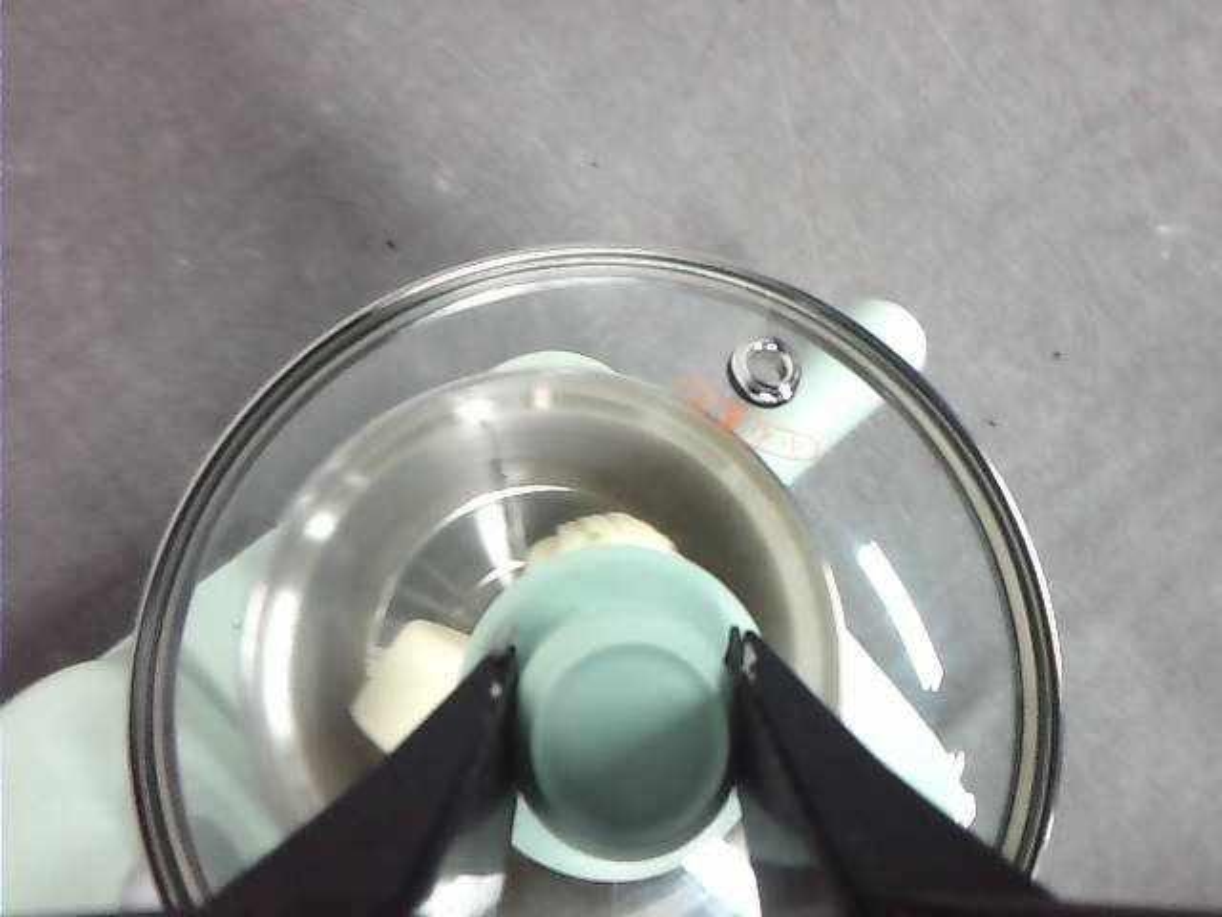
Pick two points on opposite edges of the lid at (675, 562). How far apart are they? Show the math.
Real size ≈ 15.9 cm
Opposite edges: (149, 586), (1029, 547)
Size in pixels = √((1029 − 149)² + (586 − 547)²) = 881 px
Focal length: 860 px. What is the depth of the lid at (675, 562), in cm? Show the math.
Distance = focal length × real size ÷ size in pixels = 860 × 15.9 ÷ 881 = 15.5 cm
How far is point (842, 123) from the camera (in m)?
0.449
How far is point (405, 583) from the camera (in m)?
0.178
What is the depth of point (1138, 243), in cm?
46.0
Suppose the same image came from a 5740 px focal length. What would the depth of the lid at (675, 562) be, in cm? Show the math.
Distance = focal length × real size ÷ size in pixels = 5740 × 15.9 ÷ 881 = 103.6 cm
